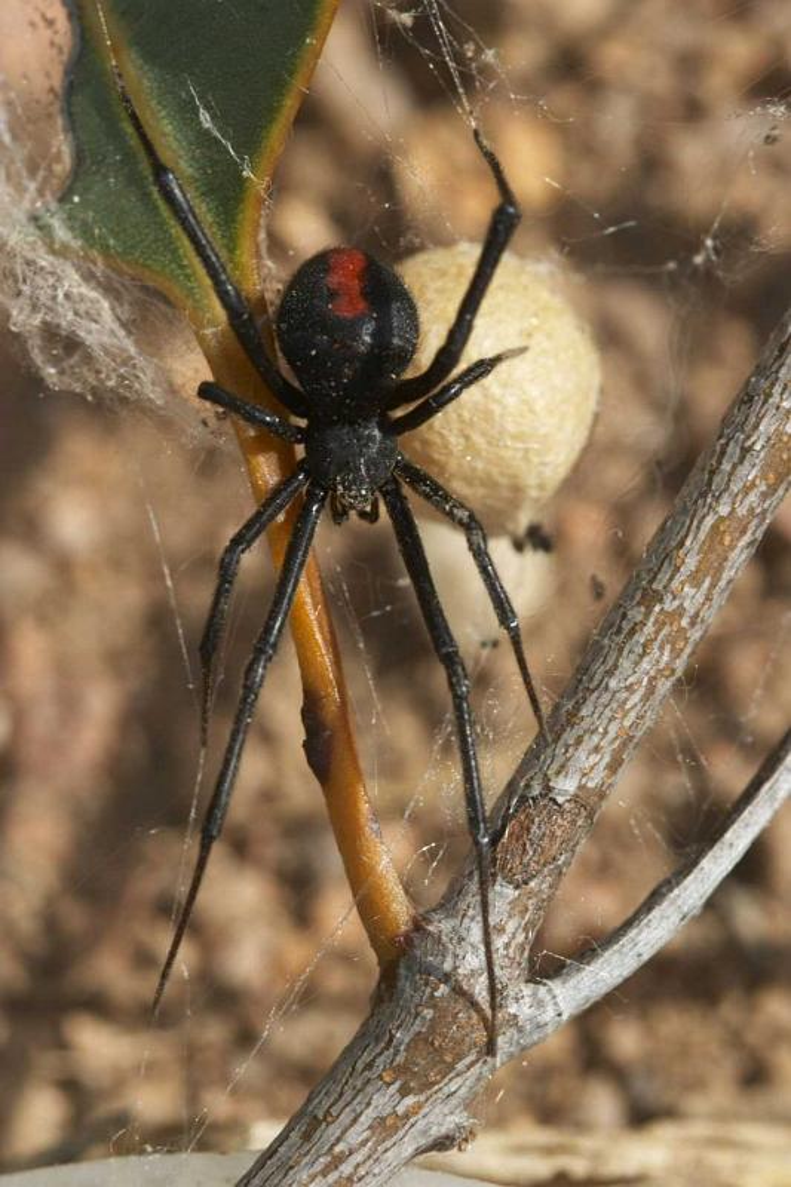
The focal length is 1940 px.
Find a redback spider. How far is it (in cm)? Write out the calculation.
Position in the image: (345, 469)
Edges: (107, 39), (493, 1048)
Apparent span = √((493 - 107)² + (1048 - 39)²) = 1080 px
Real span ≈ 6.0 cm
Distance from the camera = focal length · real span / apparent span = 1940 · 6.0 / 1080 = 10.8 cm
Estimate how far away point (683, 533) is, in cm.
9.3
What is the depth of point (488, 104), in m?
0.139
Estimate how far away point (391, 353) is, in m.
0.109
